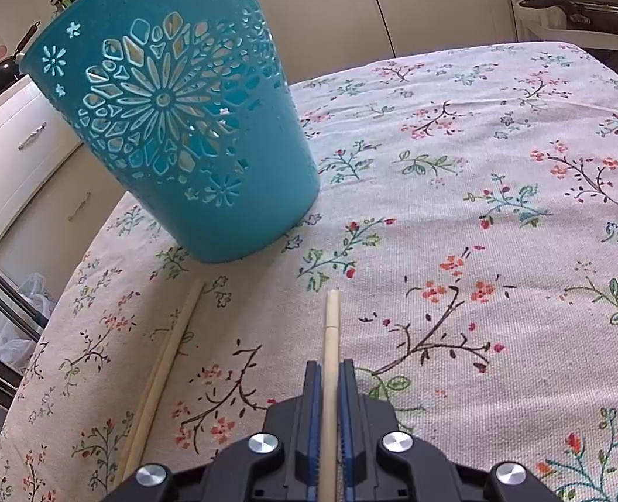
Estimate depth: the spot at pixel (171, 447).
129 millimetres
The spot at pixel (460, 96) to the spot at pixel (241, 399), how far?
253 millimetres
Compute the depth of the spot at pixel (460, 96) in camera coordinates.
241 millimetres
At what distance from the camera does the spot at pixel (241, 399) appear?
135 millimetres
